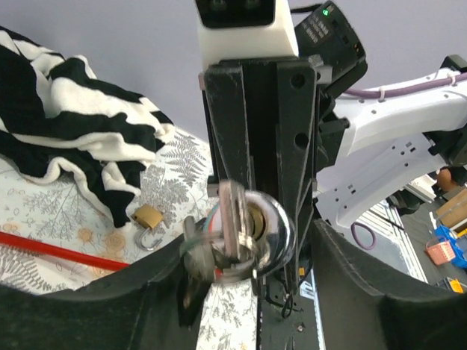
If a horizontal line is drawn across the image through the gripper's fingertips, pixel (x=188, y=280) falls below it.
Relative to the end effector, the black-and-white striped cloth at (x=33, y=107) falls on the left.
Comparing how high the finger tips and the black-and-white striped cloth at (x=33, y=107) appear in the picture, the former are lower.
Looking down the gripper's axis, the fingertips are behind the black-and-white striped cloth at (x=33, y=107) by 11 inches.
